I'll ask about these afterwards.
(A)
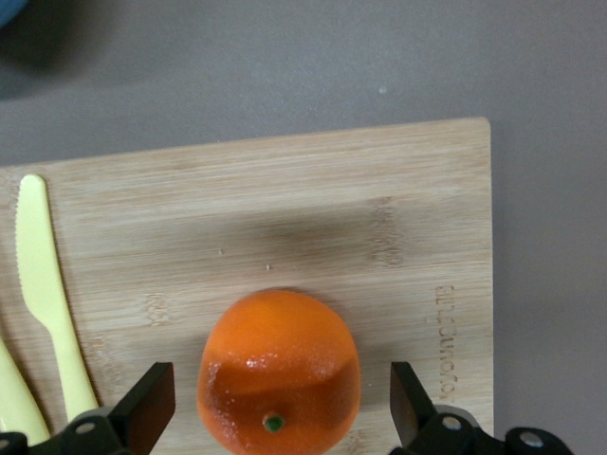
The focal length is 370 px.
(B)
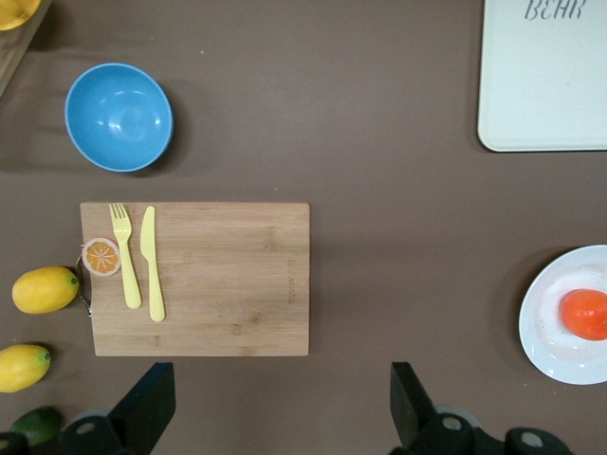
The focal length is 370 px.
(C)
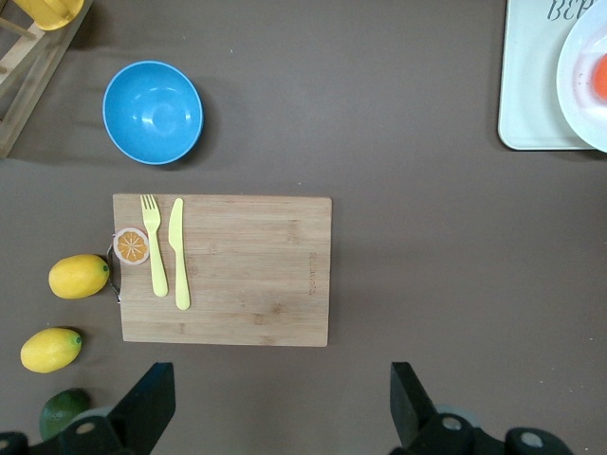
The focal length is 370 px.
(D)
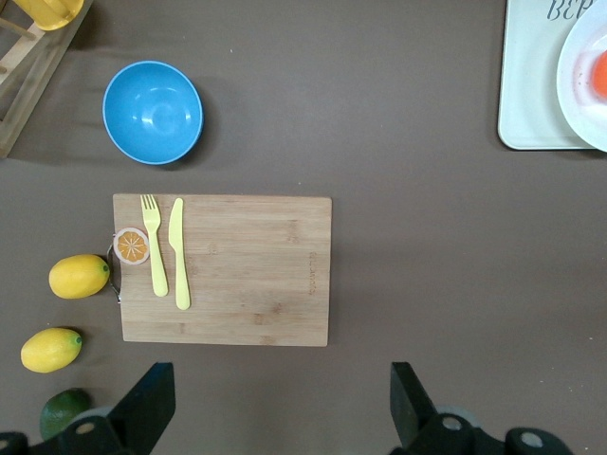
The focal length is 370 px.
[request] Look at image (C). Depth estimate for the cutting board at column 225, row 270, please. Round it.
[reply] The cutting board at column 225, row 270 sits about 22 in away.
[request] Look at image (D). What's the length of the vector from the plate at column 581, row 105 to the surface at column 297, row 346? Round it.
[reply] That's roughly 22 in.
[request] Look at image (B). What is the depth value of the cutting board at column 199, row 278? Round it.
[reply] Maybe 21 in.
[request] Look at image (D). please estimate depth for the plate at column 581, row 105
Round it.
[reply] Its depth is about 21 in.
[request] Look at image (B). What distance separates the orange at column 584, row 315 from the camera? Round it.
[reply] About 21 in.
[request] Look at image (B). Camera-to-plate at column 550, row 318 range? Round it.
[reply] I'd say 23 in.
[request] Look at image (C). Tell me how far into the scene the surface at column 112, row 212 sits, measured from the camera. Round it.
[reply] It's 22 in away.
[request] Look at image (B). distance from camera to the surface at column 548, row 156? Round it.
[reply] 21 in or so.
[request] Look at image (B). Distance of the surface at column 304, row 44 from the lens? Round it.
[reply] Somewhere near 20 in.
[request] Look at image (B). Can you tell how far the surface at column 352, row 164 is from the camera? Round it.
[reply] Close to 21 in.
